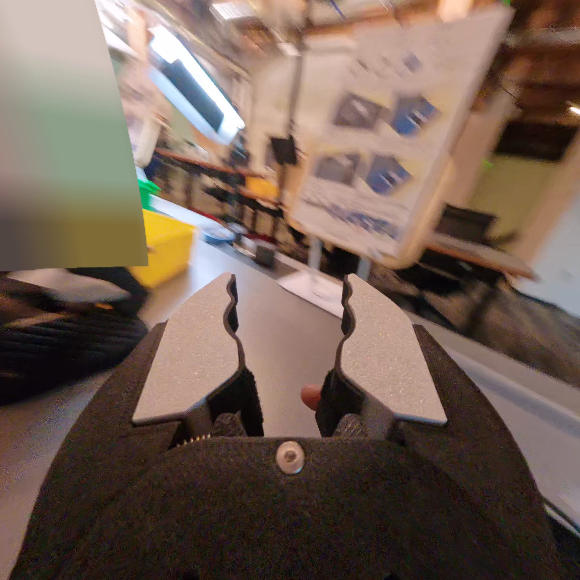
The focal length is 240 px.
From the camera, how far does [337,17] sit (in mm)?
2837

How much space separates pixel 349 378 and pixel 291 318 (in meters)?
0.455

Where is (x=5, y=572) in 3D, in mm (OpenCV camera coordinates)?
(-193, 192, 165)

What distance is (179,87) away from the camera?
72.4 centimetres

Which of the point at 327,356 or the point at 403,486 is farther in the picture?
the point at 327,356

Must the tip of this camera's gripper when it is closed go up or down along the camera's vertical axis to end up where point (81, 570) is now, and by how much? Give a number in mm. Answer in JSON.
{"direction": "down", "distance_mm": 51}

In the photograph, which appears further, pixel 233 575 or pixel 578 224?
pixel 578 224

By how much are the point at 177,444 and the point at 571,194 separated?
519.0 cm

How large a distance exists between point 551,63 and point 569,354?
493.7 centimetres

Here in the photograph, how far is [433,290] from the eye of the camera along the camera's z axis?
1834mm

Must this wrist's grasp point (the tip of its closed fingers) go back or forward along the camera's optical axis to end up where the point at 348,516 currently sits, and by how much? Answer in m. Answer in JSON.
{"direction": "back", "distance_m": 0.102}

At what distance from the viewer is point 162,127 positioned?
154.10 inches

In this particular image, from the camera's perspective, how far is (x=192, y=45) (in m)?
4.114

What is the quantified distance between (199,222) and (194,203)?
12.300 feet

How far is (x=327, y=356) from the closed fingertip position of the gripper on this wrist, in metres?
0.327

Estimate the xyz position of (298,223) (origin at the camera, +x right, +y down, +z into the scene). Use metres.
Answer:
(0.021, -0.172, 0.631)

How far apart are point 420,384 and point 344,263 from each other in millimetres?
2301

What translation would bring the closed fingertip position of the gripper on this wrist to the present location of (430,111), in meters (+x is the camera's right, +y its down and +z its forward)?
(0.269, -0.335, 0.322)

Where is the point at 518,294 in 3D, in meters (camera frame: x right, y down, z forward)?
(3.467, 0.076, 3.696)

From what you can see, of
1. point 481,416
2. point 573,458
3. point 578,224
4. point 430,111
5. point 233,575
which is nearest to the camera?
point 233,575

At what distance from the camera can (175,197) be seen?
439.1cm

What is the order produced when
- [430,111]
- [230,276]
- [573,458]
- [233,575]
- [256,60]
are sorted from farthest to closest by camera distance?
[256,60] → [430,111] → [573,458] → [230,276] → [233,575]

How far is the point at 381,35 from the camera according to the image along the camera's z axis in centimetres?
51.5

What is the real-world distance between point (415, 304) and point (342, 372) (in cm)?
234.3

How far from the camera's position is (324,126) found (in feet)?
1.920

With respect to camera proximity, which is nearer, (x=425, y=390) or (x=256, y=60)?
(x=425, y=390)

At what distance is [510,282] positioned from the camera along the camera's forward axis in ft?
13.106
